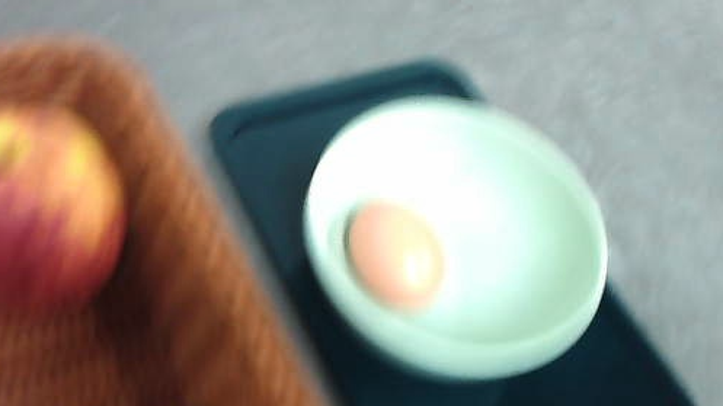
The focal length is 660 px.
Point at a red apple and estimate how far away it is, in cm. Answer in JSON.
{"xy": [19, 200], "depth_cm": 22.7}
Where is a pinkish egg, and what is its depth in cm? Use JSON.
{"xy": [394, 251], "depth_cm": 32.5}
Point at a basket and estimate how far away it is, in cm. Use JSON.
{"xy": [181, 352], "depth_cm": 27.5}
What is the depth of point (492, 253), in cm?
34.7
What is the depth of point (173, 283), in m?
0.271
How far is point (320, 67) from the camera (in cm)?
39.5
